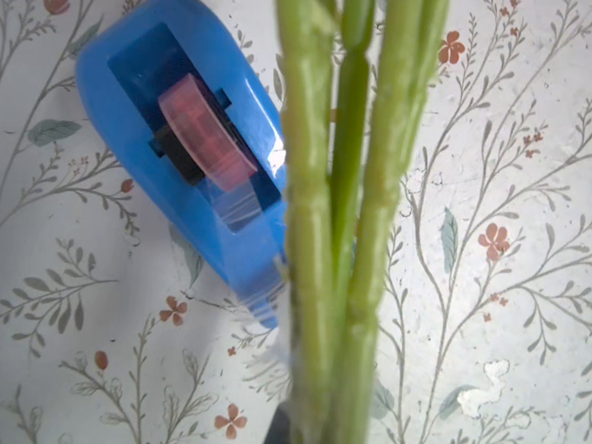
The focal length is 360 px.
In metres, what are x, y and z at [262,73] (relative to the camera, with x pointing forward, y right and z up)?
(0.158, -0.015, 0.061)

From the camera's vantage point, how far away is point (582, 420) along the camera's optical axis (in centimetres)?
16.0

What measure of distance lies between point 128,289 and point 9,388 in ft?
0.213

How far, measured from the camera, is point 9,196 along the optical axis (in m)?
0.163

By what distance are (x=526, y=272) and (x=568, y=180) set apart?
4.4 cm

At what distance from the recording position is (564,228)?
157 millimetres

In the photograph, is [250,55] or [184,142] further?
[250,55]

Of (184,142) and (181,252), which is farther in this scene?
(181,252)

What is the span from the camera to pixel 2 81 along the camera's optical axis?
161 mm

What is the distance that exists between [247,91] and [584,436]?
205mm

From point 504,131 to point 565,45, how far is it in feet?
0.155

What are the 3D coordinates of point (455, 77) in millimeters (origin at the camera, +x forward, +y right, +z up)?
(156, 72, 61)

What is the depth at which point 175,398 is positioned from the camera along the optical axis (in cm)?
16.4

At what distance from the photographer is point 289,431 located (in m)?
0.077

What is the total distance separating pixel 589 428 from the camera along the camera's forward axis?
160 mm

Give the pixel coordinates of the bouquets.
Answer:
(335, 174)

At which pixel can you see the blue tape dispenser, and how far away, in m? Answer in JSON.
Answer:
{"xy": [177, 141], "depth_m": 0.120}

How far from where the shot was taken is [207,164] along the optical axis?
0.390 ft
